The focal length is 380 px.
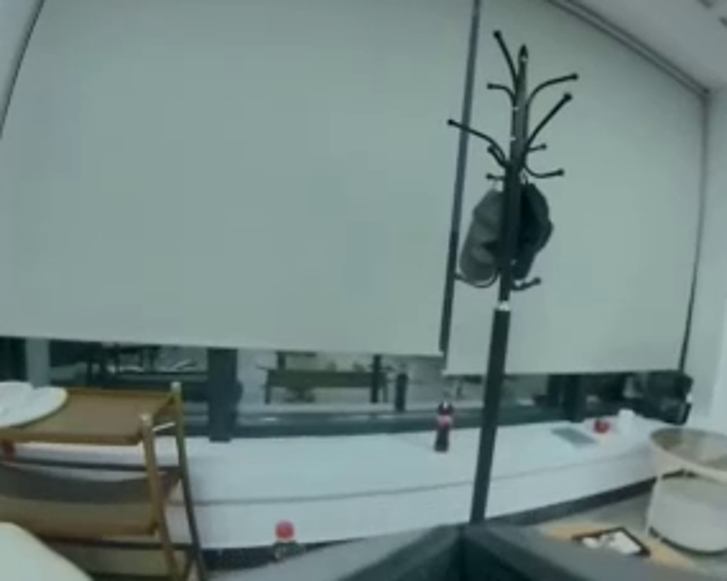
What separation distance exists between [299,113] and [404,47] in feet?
1.638

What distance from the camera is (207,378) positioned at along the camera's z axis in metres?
1.335

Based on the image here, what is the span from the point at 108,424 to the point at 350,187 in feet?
3.389

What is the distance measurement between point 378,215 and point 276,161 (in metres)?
0.402

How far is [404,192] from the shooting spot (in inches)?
56.27

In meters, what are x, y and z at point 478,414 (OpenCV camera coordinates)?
(0.529, 0.584, 1.687)

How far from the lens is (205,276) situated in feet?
4.268

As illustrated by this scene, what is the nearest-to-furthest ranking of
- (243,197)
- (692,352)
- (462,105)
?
(243,197)
(462,105)
(692,352)

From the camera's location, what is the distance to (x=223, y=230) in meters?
1.308

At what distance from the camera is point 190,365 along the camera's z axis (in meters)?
1.509

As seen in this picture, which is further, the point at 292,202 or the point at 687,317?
the point at 687,317

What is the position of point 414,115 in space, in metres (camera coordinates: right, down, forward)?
(0.176, -0.675, 1.423)

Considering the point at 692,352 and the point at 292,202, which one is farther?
the point at 692,352

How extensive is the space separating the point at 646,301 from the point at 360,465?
5.652 feet

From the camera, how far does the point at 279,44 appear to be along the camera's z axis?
1.310 m

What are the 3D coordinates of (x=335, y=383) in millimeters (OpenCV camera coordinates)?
(-147, 460, 1898)

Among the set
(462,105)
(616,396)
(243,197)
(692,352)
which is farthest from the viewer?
(616,396)

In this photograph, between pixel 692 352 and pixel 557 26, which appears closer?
pixel 557 26

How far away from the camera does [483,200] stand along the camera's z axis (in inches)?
40.82

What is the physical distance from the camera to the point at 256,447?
1363mm

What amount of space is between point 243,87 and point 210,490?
133.1 centimetres

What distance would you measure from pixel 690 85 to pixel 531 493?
2.598 metres

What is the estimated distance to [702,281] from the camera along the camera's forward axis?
5.869ft
